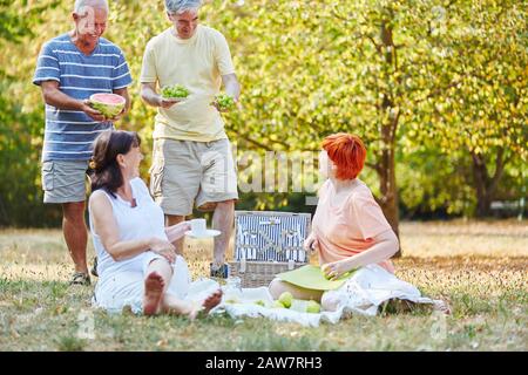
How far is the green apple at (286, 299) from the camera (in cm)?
888.1
